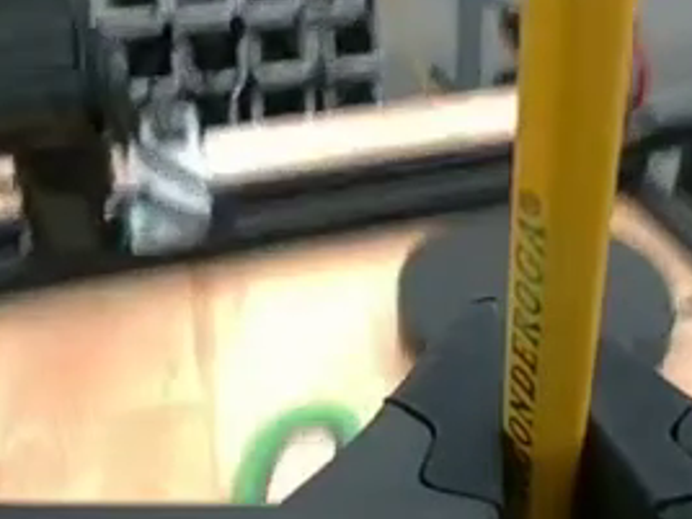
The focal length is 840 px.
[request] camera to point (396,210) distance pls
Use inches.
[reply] 21.7 inches
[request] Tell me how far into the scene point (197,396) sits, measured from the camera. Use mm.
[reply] 441 millimetres
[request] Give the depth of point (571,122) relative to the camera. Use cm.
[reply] 5.8 centimetres
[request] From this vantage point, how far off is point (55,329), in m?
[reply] 0.492 metres
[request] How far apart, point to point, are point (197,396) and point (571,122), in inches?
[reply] 15.8 inches
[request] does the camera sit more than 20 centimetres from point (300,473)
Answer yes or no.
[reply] yes
